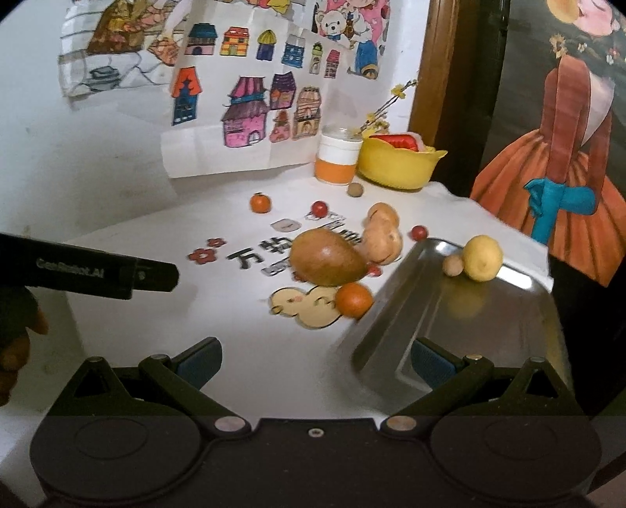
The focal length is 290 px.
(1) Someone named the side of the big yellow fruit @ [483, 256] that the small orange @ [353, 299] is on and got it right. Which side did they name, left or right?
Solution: left
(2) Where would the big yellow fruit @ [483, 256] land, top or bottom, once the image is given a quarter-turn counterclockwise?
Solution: top
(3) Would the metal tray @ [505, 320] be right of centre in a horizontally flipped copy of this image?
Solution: no
